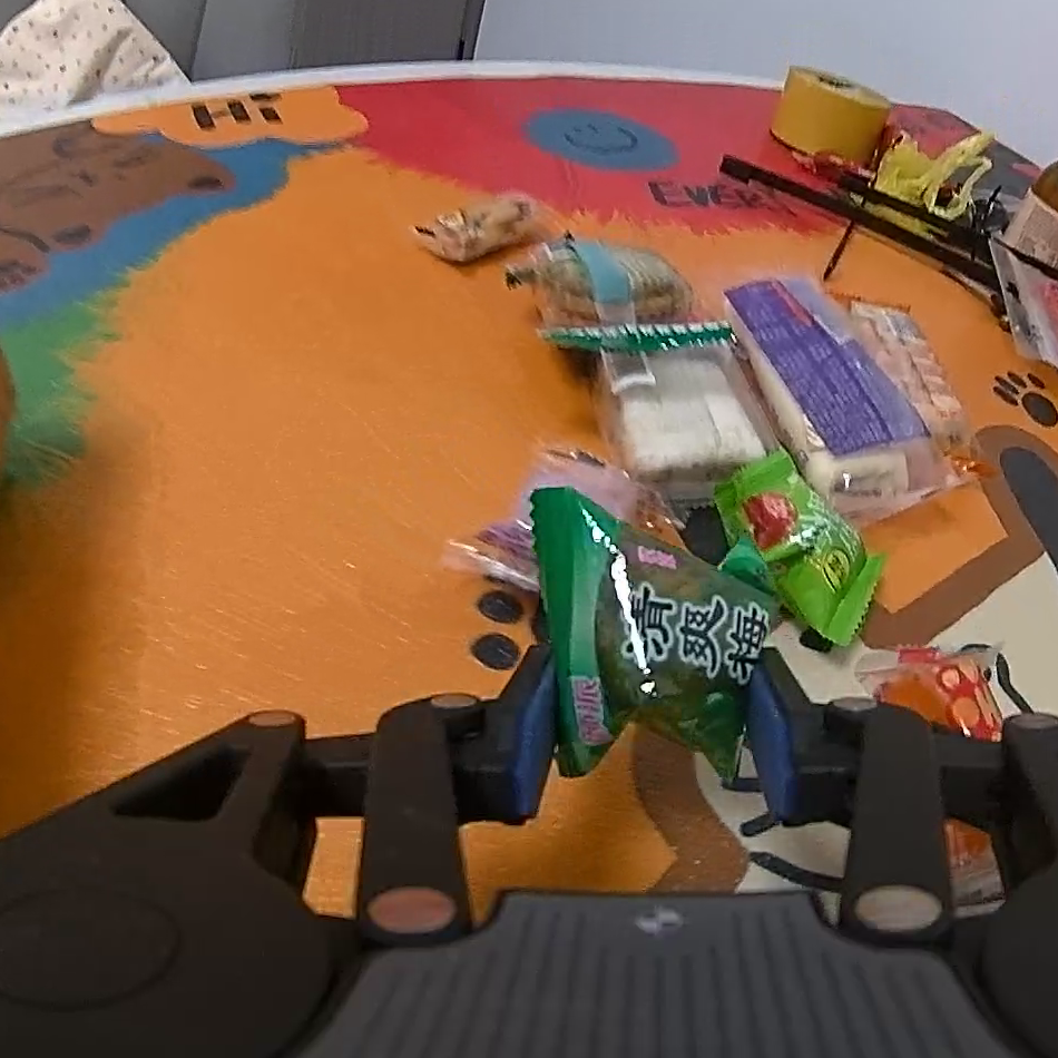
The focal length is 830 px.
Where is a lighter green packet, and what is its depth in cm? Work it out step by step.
Pixel: (804, 544)
Edge pixels: (736, 473), (864, 615)
Span in the image = sqrt((864 - 736)^2 + (615 - 473)^2) = 191 px
Physical span ≈ 6.0 cm
Depth = focal length * physical span / span in the image = 830 * 6.0 / 191 = 26.1 cm
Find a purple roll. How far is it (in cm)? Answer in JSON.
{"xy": [823, 383], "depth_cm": 29.6}
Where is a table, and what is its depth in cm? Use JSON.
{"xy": [241, 506], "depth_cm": 23.2}
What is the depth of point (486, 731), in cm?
10.8
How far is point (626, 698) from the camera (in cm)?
13.6
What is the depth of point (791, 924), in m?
0.06
